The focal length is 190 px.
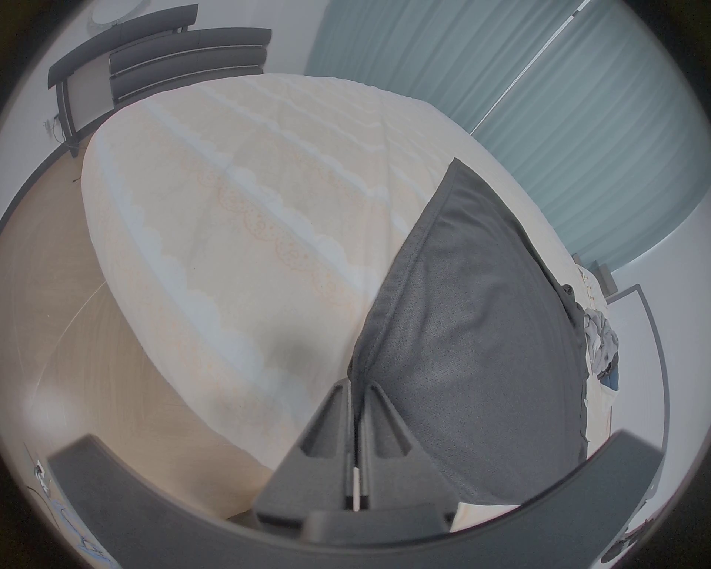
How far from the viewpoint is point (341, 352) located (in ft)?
0.325

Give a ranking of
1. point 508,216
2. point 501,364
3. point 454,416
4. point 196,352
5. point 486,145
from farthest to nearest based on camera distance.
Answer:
1. point 486,145
2. point 508,216
3. point 501,364
4. point 454,416
5. point 196,352

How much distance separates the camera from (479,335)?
0.130 meters

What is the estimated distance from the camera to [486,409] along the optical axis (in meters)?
0.109

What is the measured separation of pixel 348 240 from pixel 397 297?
5.0 centimetres

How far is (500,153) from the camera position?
3.277 feet

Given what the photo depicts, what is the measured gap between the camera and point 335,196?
0.465 feet

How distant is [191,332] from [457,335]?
16.0cm

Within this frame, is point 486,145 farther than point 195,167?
Yes

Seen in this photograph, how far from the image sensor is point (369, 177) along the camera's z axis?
0.558 feet

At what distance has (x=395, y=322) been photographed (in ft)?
0.359

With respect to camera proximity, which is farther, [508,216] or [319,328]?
[508,216]

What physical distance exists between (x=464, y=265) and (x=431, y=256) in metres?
0.040

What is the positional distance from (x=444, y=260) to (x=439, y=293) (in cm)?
3.3

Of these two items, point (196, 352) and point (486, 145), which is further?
point (486, 145)

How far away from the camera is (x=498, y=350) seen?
133 millimetres

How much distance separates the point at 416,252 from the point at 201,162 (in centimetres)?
18.0

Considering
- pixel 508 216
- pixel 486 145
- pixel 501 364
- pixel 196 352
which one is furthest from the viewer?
pixel 486 145

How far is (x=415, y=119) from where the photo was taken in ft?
1.278

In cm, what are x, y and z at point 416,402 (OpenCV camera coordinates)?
(3.5, 6.6, 9.5)

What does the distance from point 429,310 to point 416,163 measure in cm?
22.2

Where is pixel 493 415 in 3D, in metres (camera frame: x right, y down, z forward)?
(0.107, 0.101, 0.109)

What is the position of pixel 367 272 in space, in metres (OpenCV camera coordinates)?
(0.009, -0.008, 0.125)
